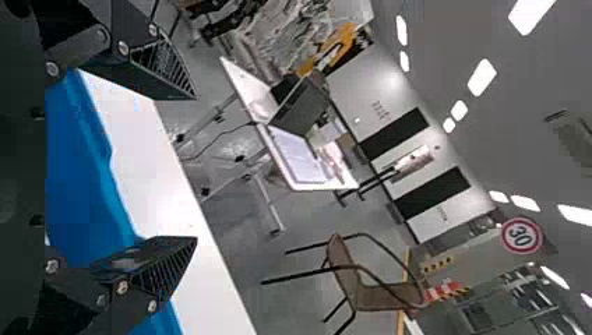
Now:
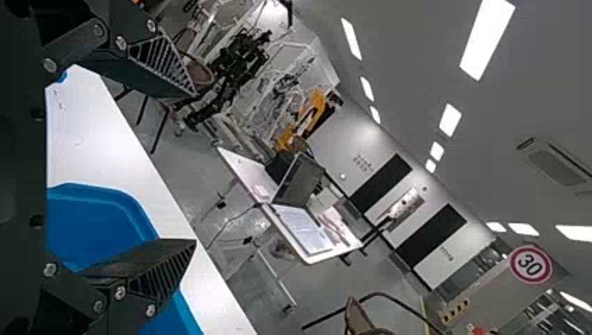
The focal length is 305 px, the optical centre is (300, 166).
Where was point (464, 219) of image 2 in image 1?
[468, 184]
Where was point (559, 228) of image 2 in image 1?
[560, 207]
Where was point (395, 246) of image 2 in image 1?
[394, 197]
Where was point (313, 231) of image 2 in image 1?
[307, 160]
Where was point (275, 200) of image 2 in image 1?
[273, 121]
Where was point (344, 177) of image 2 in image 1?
[358, 122]
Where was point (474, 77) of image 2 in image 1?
[521, 31]
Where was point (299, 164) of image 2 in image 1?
[304, 87]
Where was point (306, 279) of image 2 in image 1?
[298, 210]
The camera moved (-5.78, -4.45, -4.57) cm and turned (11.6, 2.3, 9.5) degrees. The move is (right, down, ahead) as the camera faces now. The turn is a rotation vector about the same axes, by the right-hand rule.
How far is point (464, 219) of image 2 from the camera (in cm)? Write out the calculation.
Same point in image 1: (468, 184)
Lens distortion: small
Corrected for the turn = (468, 184) rotated by (-11.6, -2.3, -9.5) degrees = (462, 219)
Shift in x = 462 − 464 = -2 px, too small to triangulate
Estimated depth ≈ 793.2 cm
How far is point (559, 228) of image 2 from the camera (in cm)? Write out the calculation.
Same point in image 1: (560, 207)
Lens distortion: small
Corrected for the turn = (560, 207) rotated by (-11.6, -2.3, -9.5) degrees = (556, 226)
Shift in x = 556 − 559 = -3 px, too small to triangulate
Estimated depth ≈ 469.7 cm
